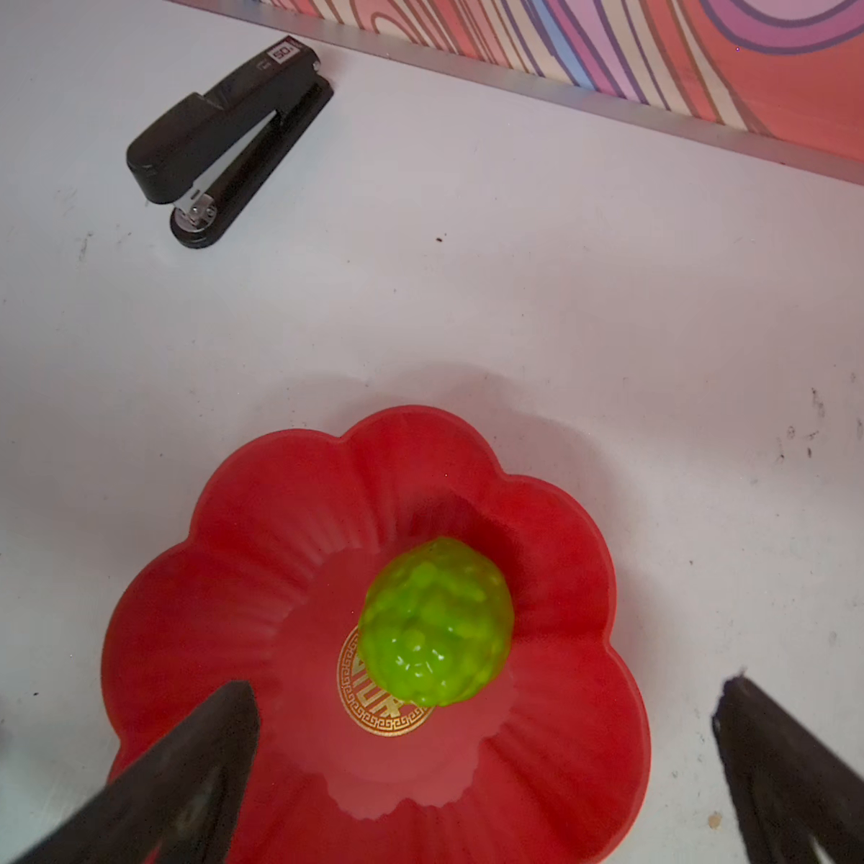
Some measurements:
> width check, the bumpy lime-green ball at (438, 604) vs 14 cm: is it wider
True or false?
false
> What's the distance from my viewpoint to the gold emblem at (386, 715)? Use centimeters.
26.4 cm
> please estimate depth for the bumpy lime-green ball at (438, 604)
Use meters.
0.213 m
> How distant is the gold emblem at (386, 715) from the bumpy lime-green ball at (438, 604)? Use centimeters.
9.6 cm
